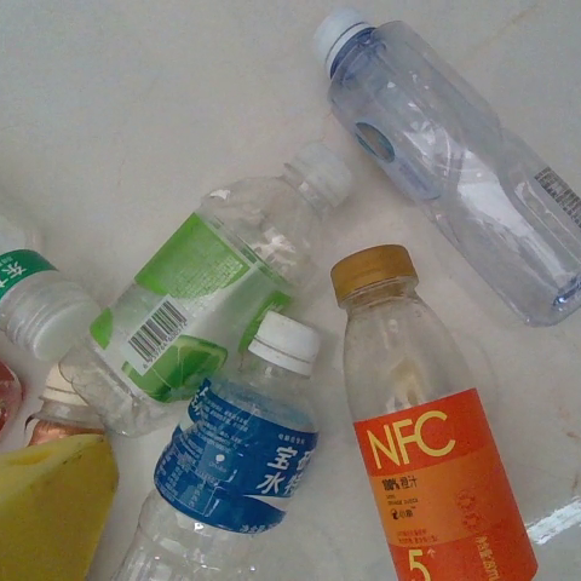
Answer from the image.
1. If this photo were rotated a full 360 degrees, would the orange NFC bottle at (436, 460) end up to the left or right of the green-labelled bottle at (188, 309)?
A) right
B) left
A)
2. On which side of the blue-labelled bottle at (242, 466), left or right as the camera sees it, should a brace go so it doesn't tip when the gripper pushes it sideways?
A) left
B) right
A)
3. Quick one, camera's view: which side of the blue-labelled bottle at (242, 466) is closer to the gripper, left or right?
A) left
B) right
B)
4. If a flashlight at the green-labelled bottle at (188, 309) were aimed straight at the orange NFC bottle at (436, 460), which way across the photo would its beam point, left or right?
A) left
B) right
B)
